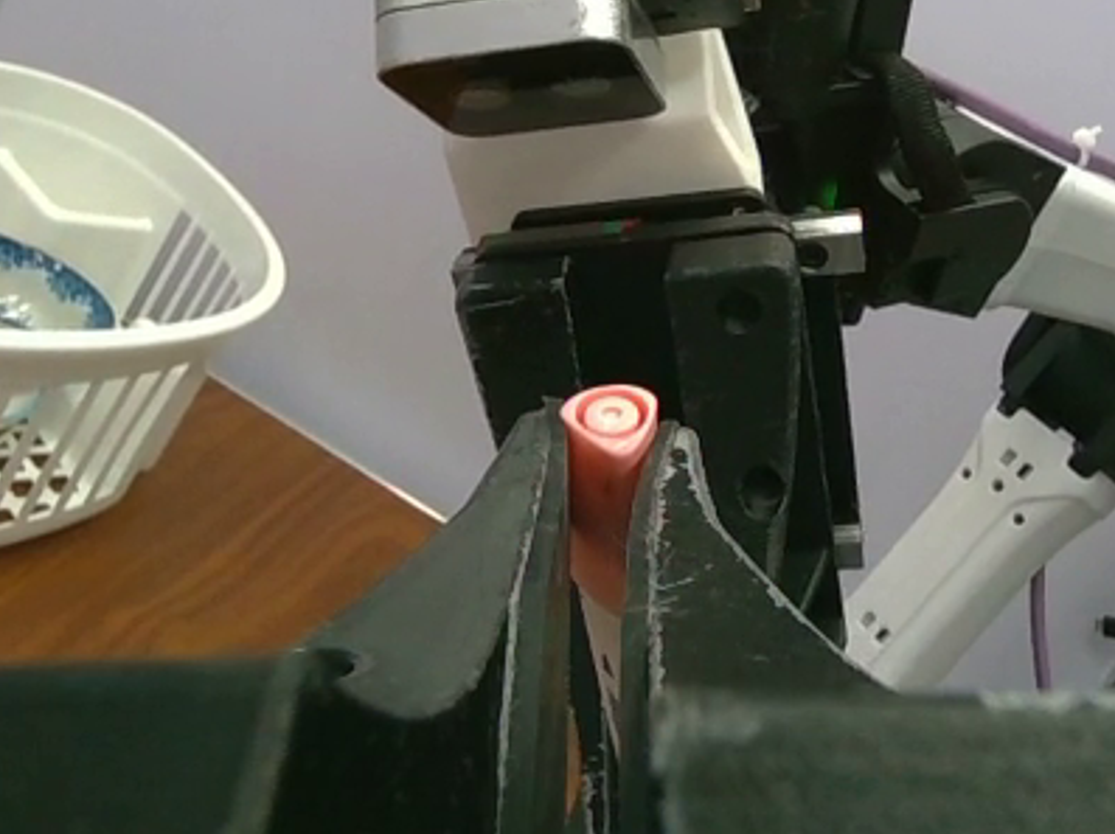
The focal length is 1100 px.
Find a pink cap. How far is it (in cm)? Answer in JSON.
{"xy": [613, 422], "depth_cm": 13.6}
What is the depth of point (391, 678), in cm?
7.0
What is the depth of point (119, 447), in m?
0.609
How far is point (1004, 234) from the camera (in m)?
0.313
